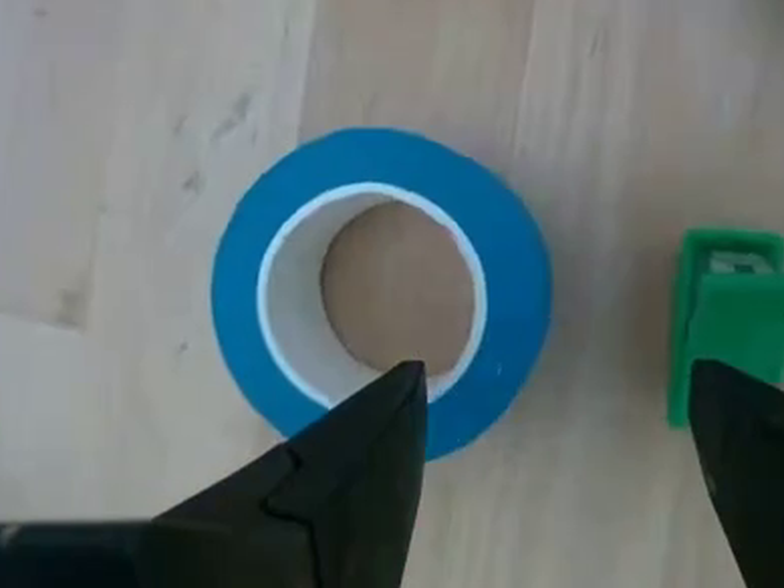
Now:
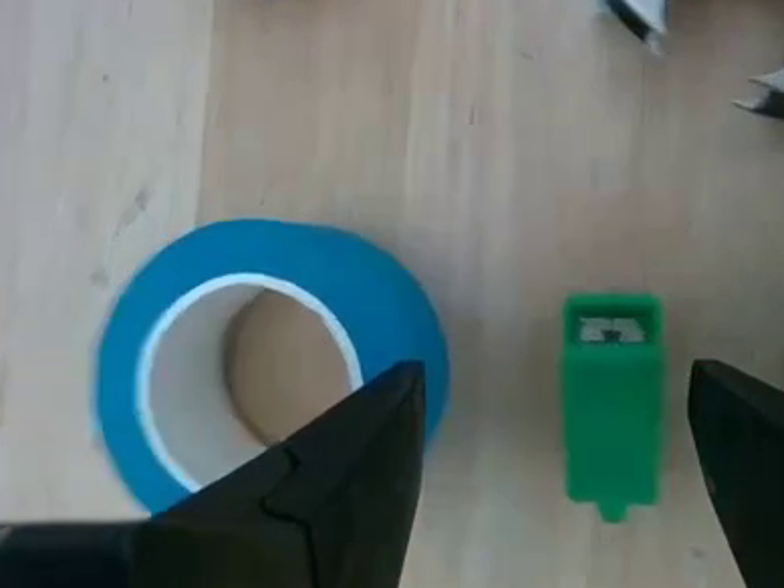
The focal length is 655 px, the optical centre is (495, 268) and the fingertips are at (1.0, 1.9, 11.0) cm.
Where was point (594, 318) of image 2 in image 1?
[723, 252]
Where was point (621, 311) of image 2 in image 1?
[744, 246]
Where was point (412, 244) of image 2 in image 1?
[524, 167]
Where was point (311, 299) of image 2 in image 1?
[439, 212]
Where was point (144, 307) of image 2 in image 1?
[263, 216]
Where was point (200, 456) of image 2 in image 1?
[312, 363]
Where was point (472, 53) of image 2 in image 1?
out of view
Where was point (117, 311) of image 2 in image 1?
[234, 220]
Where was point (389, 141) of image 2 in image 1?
[507, 64]
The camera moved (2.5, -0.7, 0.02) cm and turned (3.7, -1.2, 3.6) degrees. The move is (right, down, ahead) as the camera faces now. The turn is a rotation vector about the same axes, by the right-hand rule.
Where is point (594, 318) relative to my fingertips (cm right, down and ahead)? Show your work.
Match in image 1: (723, 252)
Lens distortion: small
Without the rotation = (723, 252) rotated by (-3.7, 1.2, -3.6) degrees = (738, 279)
Disparity in x = 738 - 594 = 144 px
Pixels from centre = 738 - 495 = 243 px
Depth = (focal length · move right - pixels from centre · move ahead) / disparity = (655 · 2.5 - 243 · 0.02) / 144 = (1637.5 - 4.86) / 144 = 1632.64 / 144 = 11.3 cm
Right of the camera = (x - centre x) · depth / focal length = (594 - 495) · 11.3 / 655 = 1.7 cm
Down from the camera = (y - centre y) · depth / focal length = (318 - 268) · 11.3 / 655 = 0.9 cm
Offset = (right, down, depth) - fingertips = (1.7, 0.9, 11.3) - (1.0, 1.9, 11.0) = (0.7, -1.0, 0.3) cm
Would closing now pinch that exact spot? maybe
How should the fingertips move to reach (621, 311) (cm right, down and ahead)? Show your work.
Match in image 1: (744, 246)
Lens distortion: small
Without the rotation = (744, 246) rotated by (-3.7, 1.2, -3.6) degrees = (759, 272)
Disparity in x = 759 - 621 = 138 px
Pixels from centre = 759 - 495 = 264 px
Depth = (focal length · move right - pixels from centre · move ahead) / disparity = (655 · 2.5 - 264 · 0.02) / 138 = (1637.5 - 5.28) / 138 = 1632.22 / 138 = 11.8 cm
Right of the camera = (x - centre x) · depth / focal length = (621 - 495) · 11.8 / 655 = 2.3 cm
Down from the camera = (y - centre y) · depth / focal length = (311 - 268) · 11.8 / 655 = 0.8 cm
Offset = (right, down, depth) - fingertips = (2.3, 0.8, 11.8) - (1.0, 1.9, 11.0) = (1.3, -1.1, 0.8) cm
Would closing now pinch that exact spot? maybe
